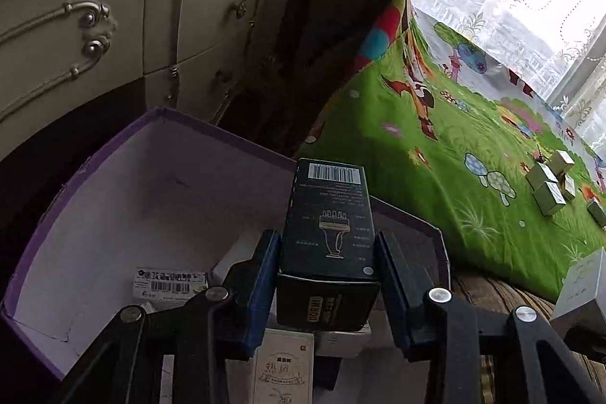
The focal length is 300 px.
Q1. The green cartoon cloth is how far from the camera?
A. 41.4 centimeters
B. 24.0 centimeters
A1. A

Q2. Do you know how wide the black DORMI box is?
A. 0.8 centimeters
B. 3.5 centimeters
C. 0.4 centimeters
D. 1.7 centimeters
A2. B

